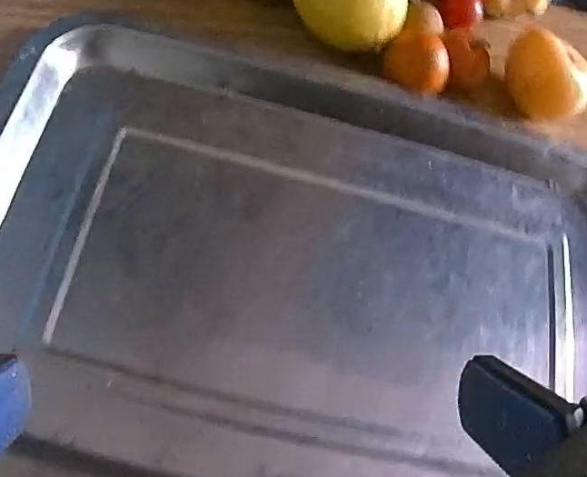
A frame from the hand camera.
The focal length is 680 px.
Say which is more distant from the camera: pixel (454, 207) or pixel (64, 227). pixel (454, 207)
How much distance separates the camera from pixel (86, 343)? Answer in inches. 8.7
which one closer to camera, pixel (40, 208) or pixel (26, 432)? pixel (26, 432)
How far away from the viewer does pixel (394, 80) sit? Answer in inches. 11.8
If I'm looking through this camera, how far away is pixel (434, 127)? Answer in inches. 11.5
How far would I have to move to get from pixel (394, 80) to pixel (434, 127) in a straight line? Answer in inches. 1.1
